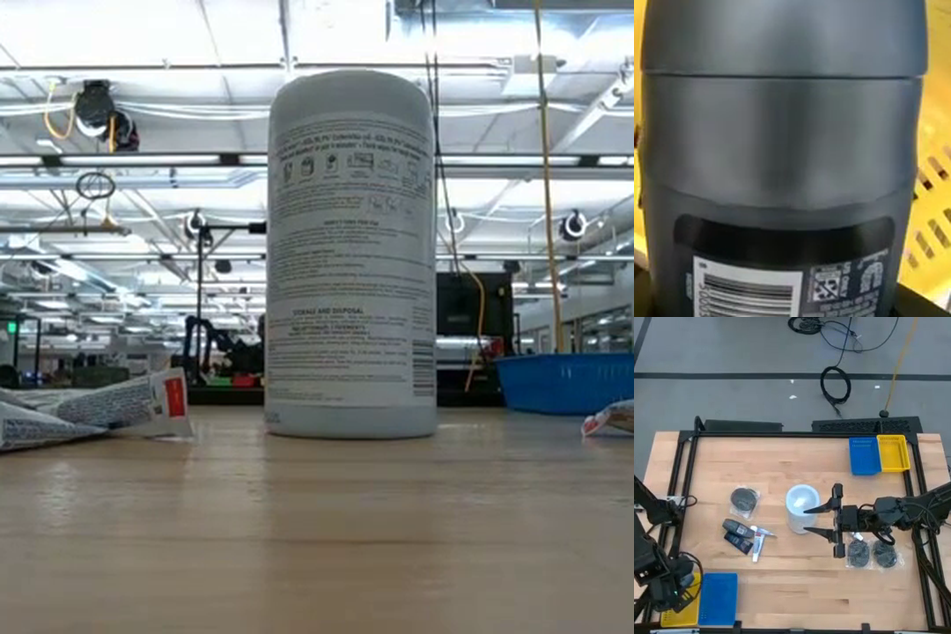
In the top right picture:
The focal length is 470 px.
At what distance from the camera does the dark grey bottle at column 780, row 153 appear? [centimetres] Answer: 6.4 centimetres
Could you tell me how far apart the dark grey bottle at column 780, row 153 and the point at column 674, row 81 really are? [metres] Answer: 0.018 metres
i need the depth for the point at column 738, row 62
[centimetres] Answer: 6.2 centimetres
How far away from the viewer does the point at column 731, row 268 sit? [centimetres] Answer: 6.8 centimetres
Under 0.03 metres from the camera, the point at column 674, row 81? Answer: No
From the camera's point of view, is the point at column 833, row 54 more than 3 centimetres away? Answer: Yes
